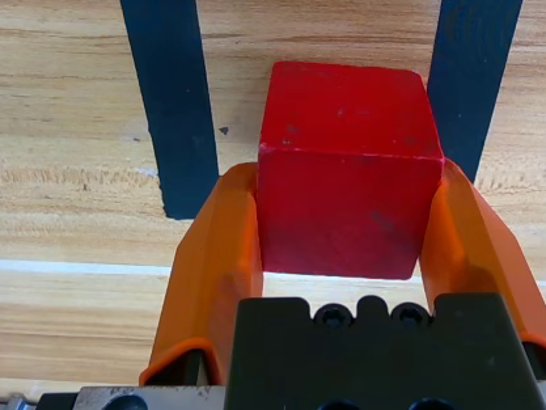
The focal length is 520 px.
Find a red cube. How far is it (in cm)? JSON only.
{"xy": [351, 157], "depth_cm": 11.4}
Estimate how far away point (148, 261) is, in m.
0.20
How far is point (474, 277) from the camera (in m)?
0.10
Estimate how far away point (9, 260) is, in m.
0.20
